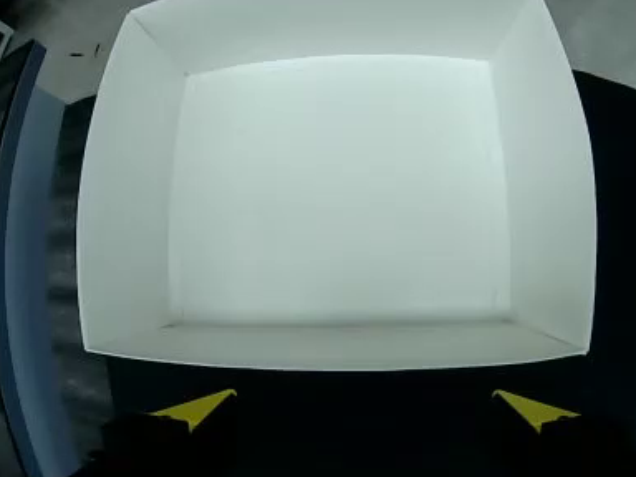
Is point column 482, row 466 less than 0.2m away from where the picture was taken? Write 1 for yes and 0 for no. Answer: 0
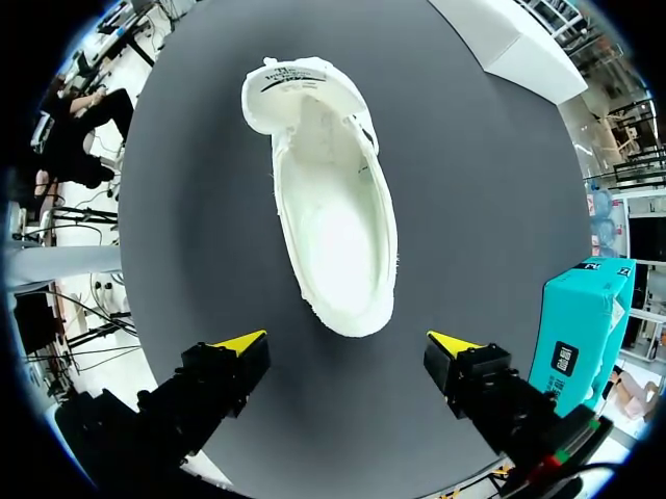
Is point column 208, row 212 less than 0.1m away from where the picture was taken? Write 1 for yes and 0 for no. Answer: 0
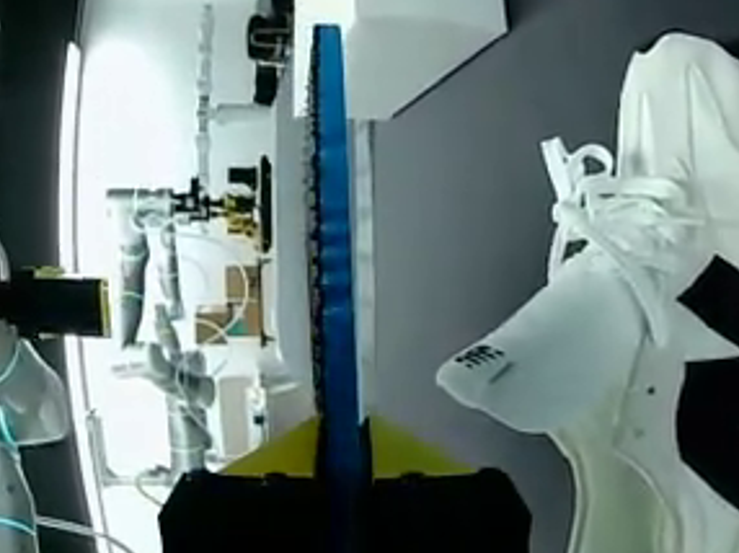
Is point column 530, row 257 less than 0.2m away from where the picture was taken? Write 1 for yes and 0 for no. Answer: 0
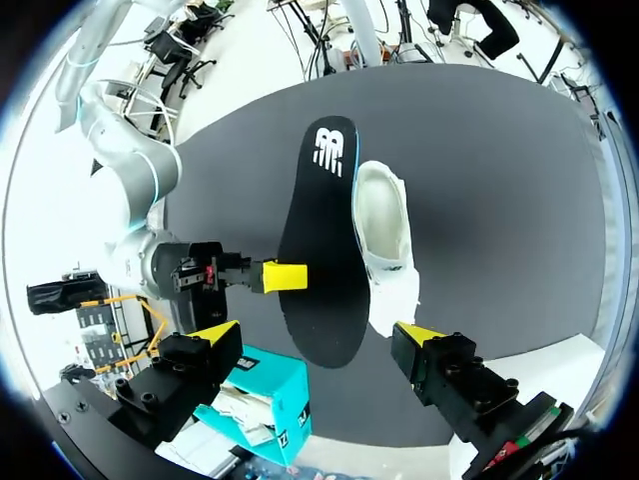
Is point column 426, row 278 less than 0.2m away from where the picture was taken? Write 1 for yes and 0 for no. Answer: 0
